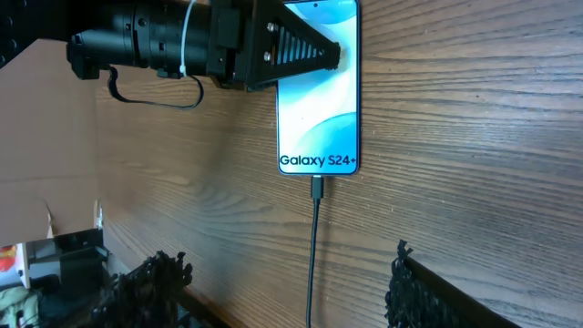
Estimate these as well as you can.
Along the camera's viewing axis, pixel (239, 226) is 40.7 cm out.
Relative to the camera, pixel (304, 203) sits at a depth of 32.6 cm.
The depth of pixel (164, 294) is 8.2 cm.
